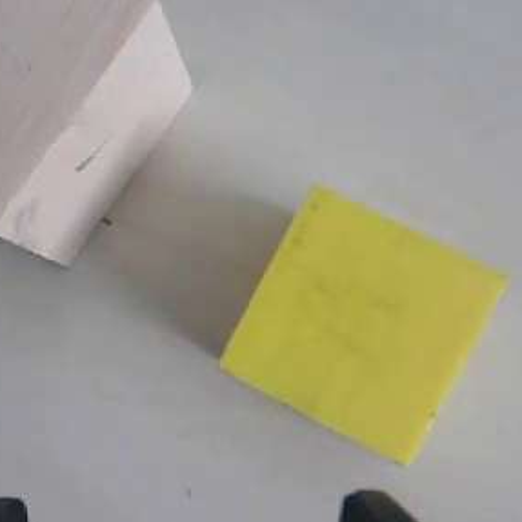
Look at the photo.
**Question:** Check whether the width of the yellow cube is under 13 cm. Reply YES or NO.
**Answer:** YES

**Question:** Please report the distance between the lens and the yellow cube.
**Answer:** 25.2 cm

